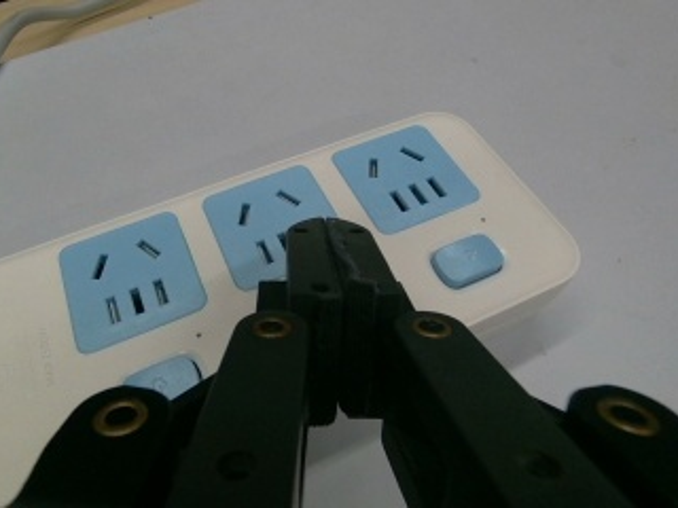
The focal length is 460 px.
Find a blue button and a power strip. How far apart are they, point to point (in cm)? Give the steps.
Blue button: at (469, 259), depth ≈ 12.1 cm
Power strip: at (106, 310), depth ≈ 11.7 cm
Offset across the image ≈ 9.5 cm
Depth offset = 12.1 - 11.7 = 0.4 cm
Straight-line distance = sqrt(offset across the image^2 + depth offset^2) = sqrt(9.5^2 + 0.4^2) = 9.5 cm
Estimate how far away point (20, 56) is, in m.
0.23
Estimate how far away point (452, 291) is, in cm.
11.8
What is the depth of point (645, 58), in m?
0.21
